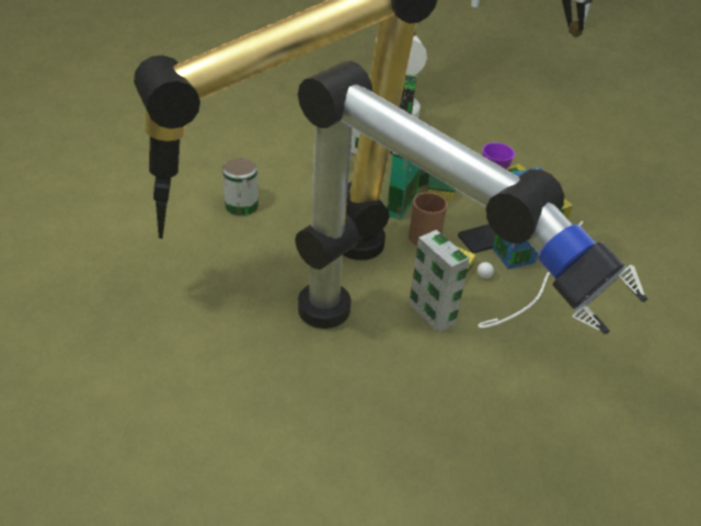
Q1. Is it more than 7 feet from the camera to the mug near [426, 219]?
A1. no

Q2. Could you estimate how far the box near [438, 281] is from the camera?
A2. 4.4 feet

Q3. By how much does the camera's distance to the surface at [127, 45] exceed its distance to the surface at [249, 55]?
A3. 3.4 feet

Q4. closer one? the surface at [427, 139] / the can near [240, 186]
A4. the surface at [427, 139]

